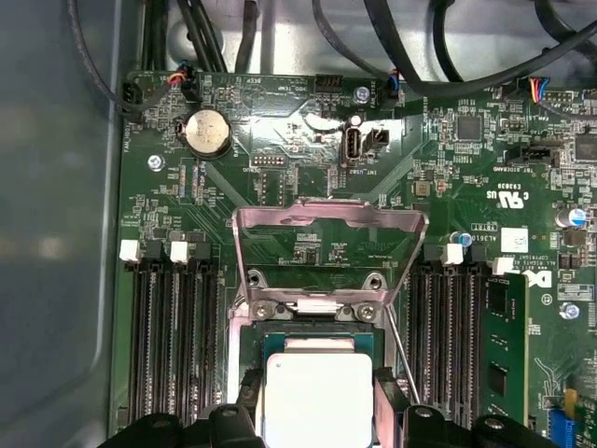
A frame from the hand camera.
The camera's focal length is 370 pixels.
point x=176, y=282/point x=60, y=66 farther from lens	point x=176, y=282
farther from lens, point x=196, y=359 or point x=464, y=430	point x=196, y=359
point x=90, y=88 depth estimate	14.6 cm
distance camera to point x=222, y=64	18.4 cm
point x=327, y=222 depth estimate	17.2 cm
